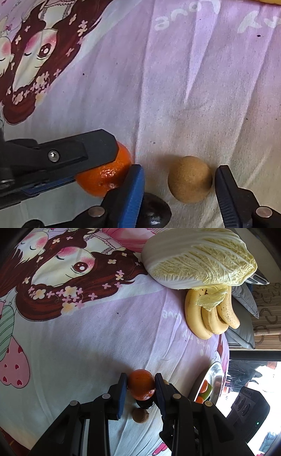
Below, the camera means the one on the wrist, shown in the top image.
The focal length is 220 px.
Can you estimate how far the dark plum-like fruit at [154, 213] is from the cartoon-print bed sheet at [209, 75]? 94 millimetres
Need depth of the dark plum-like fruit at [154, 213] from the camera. 114 millimetres
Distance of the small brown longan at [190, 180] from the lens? 112 millimetres
